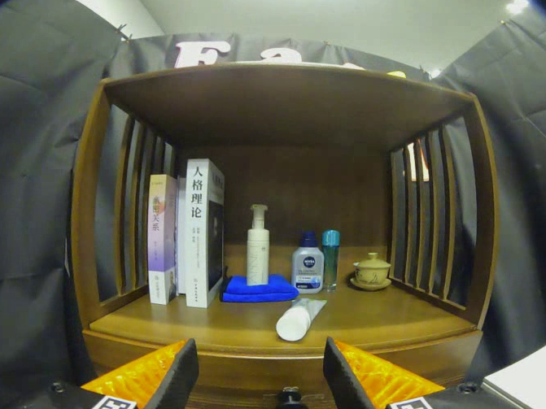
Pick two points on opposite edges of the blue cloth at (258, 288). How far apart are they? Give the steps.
True span ≈ 12.3 cm
Edges: (225, 290), (294, 287)
Apparent span = √((294 − 225)² + (290 − 287)²) = 69 px
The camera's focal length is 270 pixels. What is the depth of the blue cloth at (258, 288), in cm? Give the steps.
Distance = focal length × true span ÷ apparent span = 270 × 12.3 ÷ 69 = 48.1 cm
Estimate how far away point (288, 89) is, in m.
0.33
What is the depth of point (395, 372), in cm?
9.8
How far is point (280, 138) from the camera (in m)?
0.55
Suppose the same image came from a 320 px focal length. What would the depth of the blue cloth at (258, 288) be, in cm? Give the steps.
Distance = focal length × true span ÷ apparent span = 320 × 12.3 ÷ 69 = 57.0 cm
